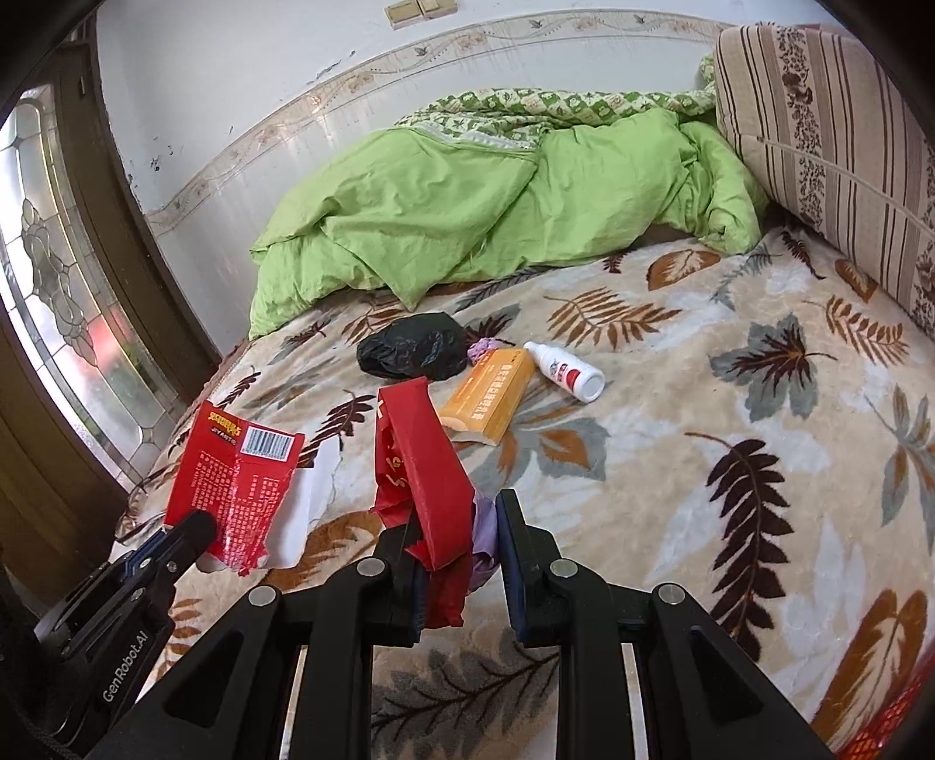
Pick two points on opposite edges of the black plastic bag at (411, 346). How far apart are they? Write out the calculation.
True span: about 11.8 cm
Edge pixels: (357, 346), (467, 346)
Span in pixels = 467 - 357 = 110 px
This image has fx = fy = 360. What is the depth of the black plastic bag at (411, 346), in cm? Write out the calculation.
Distance from the camera = focal length * true span / span in pixels = 360 * 11.8 / 110 = 38.6 cm
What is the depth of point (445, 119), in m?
0.549
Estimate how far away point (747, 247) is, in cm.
37.7
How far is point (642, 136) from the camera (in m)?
0.439
